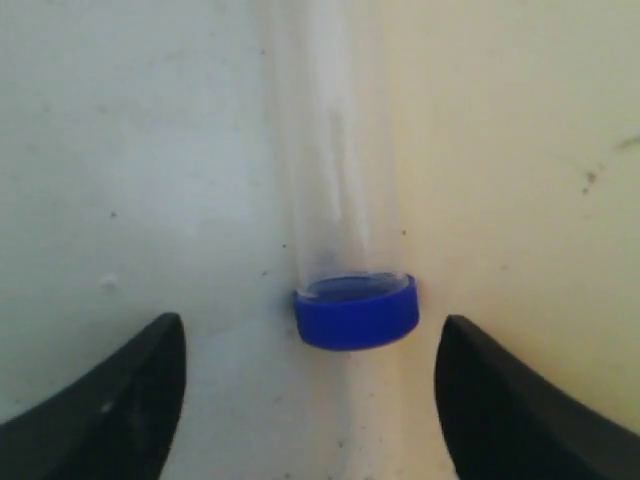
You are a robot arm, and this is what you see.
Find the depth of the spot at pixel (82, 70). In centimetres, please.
11.2cm
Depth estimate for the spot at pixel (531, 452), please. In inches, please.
3.1in
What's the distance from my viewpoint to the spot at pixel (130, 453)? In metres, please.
0.089m
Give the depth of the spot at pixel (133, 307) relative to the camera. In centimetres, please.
12.3cm
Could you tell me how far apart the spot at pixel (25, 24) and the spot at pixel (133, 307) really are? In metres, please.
0.068m
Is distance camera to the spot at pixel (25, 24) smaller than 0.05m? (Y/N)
N
